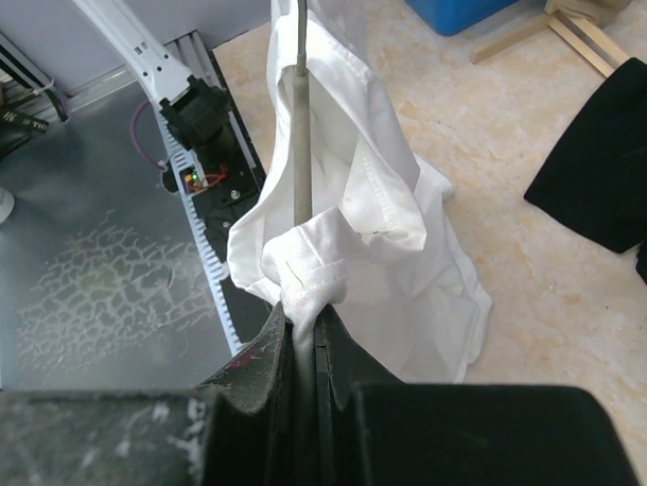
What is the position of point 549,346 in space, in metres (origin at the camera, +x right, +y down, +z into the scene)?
(0.265, 0.121, 0.484)

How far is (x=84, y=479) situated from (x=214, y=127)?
0.578 meters

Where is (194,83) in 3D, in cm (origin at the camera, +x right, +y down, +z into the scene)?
(-16.7, -20.7, 53.5)

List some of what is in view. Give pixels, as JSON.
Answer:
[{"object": "silver wire hook", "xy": [301, 148]}]

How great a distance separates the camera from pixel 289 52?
174 millimetres

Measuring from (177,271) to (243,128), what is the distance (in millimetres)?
263

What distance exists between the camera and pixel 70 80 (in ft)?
2.584

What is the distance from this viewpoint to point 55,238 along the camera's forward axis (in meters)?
0.676

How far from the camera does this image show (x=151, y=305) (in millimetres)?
596

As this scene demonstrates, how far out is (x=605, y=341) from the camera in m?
0.474

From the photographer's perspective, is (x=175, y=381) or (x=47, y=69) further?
(x=47, y=69)

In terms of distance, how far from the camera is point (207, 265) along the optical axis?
1.982 ft

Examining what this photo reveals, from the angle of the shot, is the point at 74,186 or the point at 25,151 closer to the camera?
the point at 74,186

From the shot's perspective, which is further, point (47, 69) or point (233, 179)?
point (47, 69)

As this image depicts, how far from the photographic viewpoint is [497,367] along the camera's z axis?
1.593 feet

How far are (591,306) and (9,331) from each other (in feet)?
2.667

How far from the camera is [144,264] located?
0.624 metres

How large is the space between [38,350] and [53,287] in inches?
3.84
